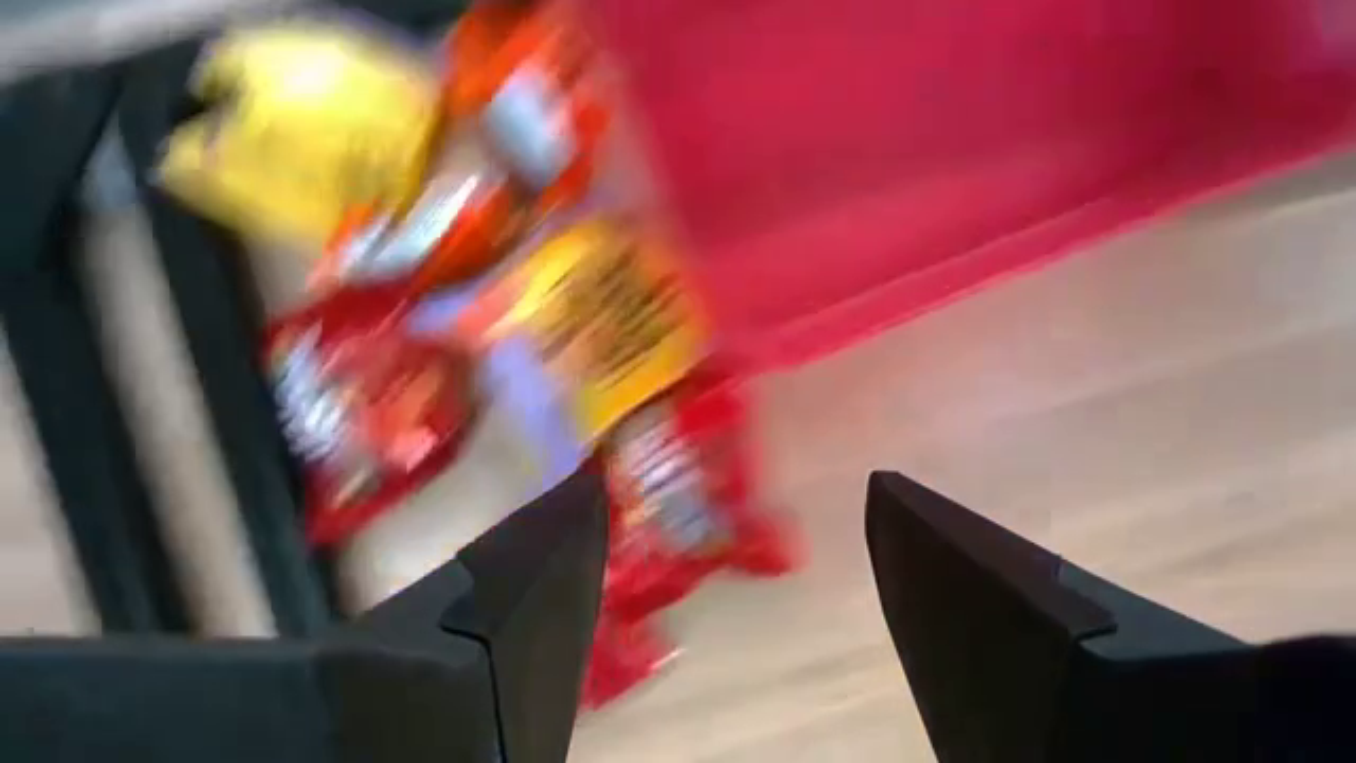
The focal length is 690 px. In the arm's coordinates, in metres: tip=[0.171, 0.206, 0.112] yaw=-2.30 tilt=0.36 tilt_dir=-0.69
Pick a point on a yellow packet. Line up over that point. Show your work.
Yellow packet: at (308, 147)
Going straight down, the gripper lands at: (721, 449)
Offset right in the picture: about -0.124 m
Offset up in the picture: about 0.092 m
Picture right, in the arm's axes = (cos(yaw), sin(yaw)) = (cos(-2.30), sin(-2.30)) = (-0.666, -0.746)
Picture up, in the arm's axes = (-sin(yaw), cos(yaw)) = (0.746, -0.666)
Move = offset right * picture right + offset up * picture up = -0.124 * (-0.666, -0.746) + 0.092 * (0.746, -0.666) = (0.151, 0.031) m
Target = tip + move = (0.171, 0.206) + (0.151, 0.031) = (0.322, 0.237) m
Length of the move = sqrt(0.151^2 + 0.031^2) = 0.154 m
Lined up already (within 0.02 m)? 0.154 >= 0.02, so no
